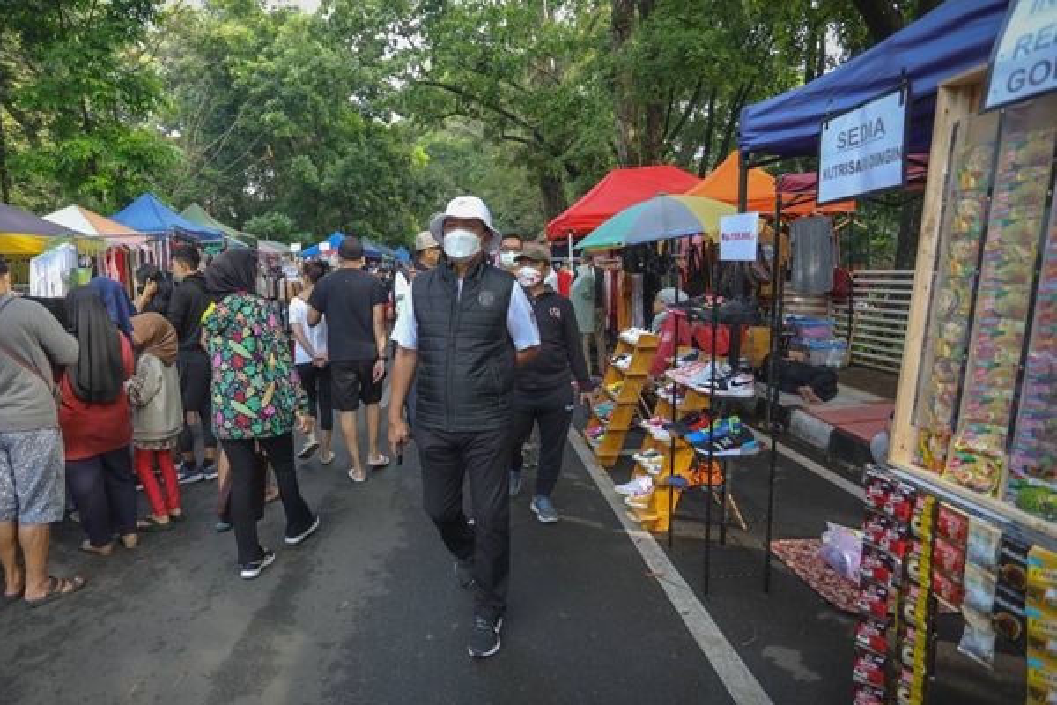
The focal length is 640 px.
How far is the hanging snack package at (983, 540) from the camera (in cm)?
196.9
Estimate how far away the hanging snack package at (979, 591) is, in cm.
198.5
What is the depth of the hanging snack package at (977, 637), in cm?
200.9
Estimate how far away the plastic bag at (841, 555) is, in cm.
358.8
